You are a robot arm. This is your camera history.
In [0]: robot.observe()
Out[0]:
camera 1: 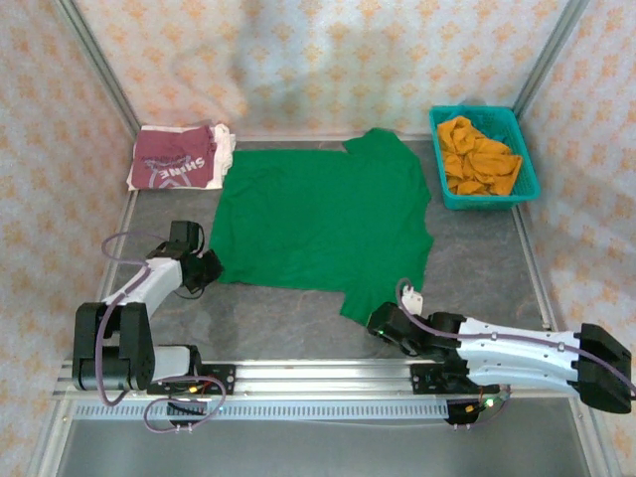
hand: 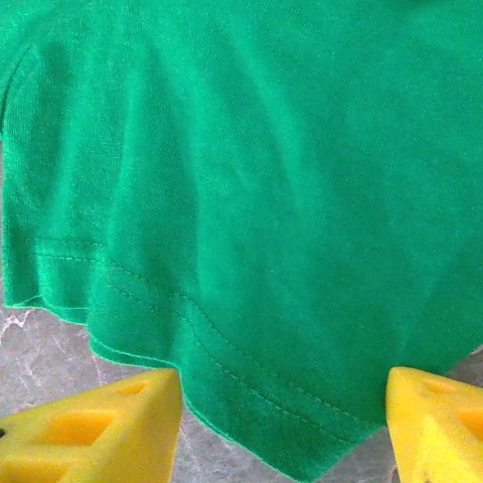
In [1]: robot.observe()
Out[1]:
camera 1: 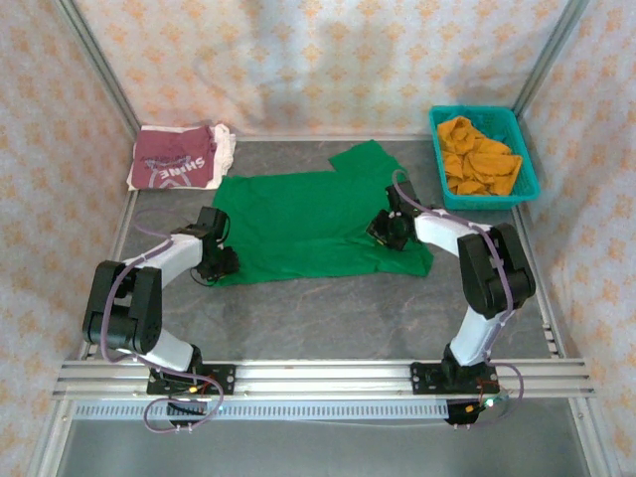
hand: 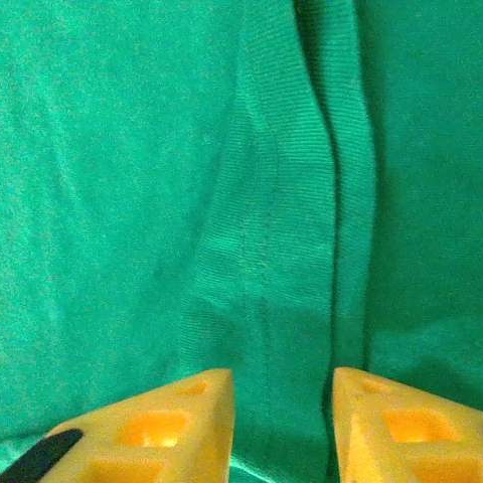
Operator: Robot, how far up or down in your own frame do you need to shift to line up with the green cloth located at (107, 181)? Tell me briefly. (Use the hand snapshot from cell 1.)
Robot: That's 0.034 m up, gripper frame.
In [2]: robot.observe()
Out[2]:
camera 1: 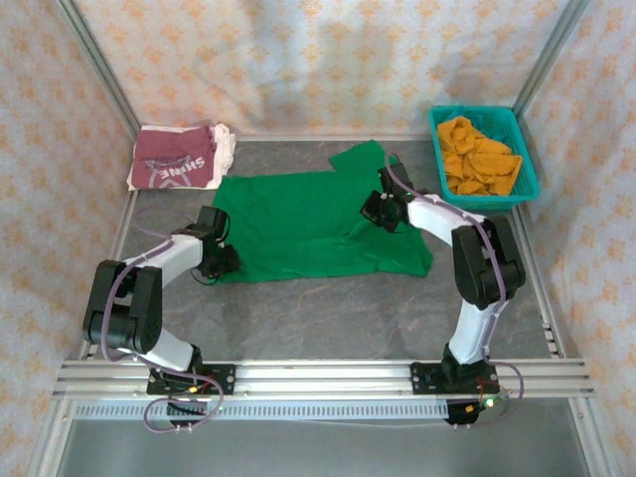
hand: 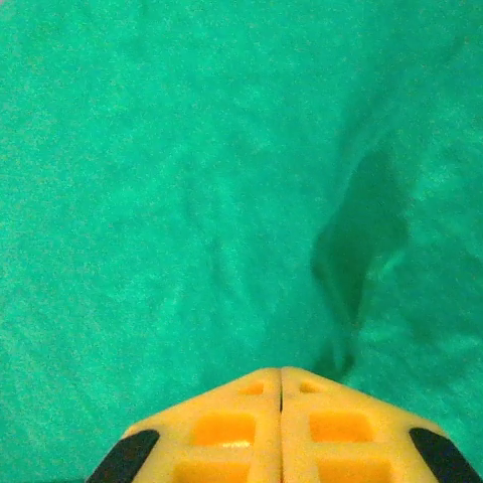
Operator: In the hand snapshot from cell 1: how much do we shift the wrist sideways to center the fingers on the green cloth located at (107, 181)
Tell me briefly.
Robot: Roughly 0.056 m left for the green cloth located at (107, 181).
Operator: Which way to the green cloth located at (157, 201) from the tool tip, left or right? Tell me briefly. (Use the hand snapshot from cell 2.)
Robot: Pretty sure it's left.
